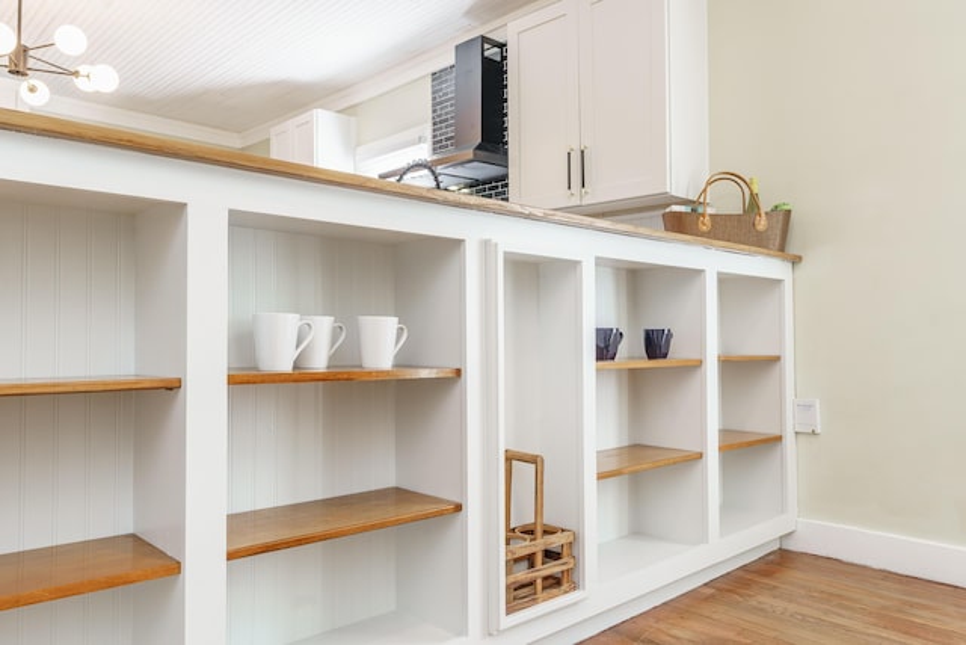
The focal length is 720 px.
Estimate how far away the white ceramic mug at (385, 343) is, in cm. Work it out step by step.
Edges: (382, 316), (382, 369)
Actual span: about 11.6 cm
Span in pixels = 369 - 316 = 53 px
Distance = focal length * actual span / span in pixels = 720 * 11.6 / 53 = 157.6 cm
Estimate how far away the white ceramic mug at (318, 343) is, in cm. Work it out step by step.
Edges: (319, 315), (319, 370)
Actual span: about 11.3 cm
Span in pixels = 370 - 315 = 55 px
Distance = focal length * actual span / span in pixels = 720 * 11.3 / 55 = 147.9 cm
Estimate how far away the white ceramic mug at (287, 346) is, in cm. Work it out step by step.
Edges: (253, 335), (313, 335)
Actual span: about 11.7 cm
Span in pixels = 313 - 253 = 60 px
Distance = focal length * actual span / span in pixels = 720 * 11.7 / 60 = 140.4 cm
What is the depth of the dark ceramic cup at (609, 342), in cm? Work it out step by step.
Edges: (609, 327), (609, 361)
Actual span: about 9.8 cm
Span in pixels = 361 - 327 = 34 px
Distance = focal length * actual span / span in pixels = 720 * 9.8 / 34 = 207.5 cm
